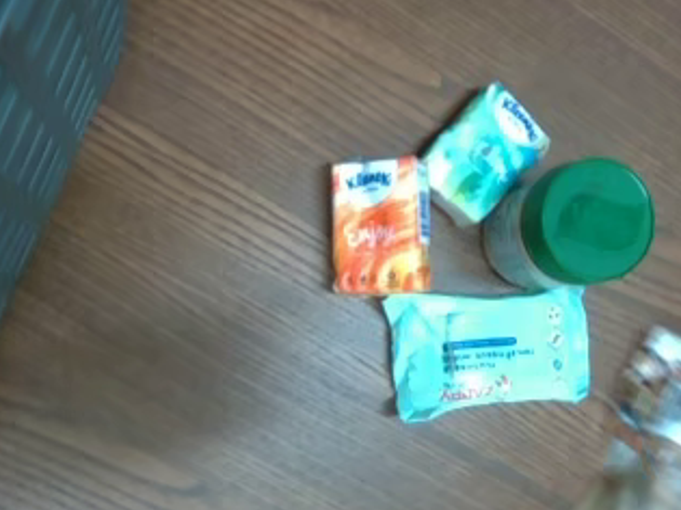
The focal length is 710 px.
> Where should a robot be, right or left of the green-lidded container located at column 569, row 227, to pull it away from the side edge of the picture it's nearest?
left
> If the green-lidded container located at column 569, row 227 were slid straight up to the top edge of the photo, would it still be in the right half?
yes
